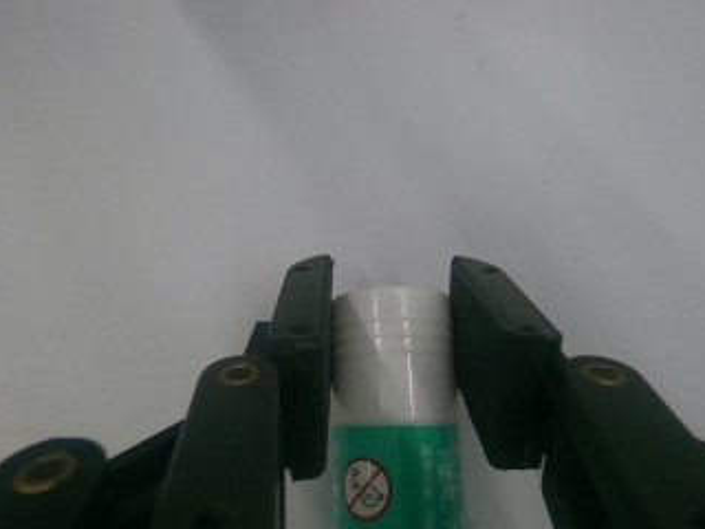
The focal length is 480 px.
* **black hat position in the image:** no black hat visible
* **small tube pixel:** (393, 386)
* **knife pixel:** not found
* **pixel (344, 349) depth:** 8.4 cm
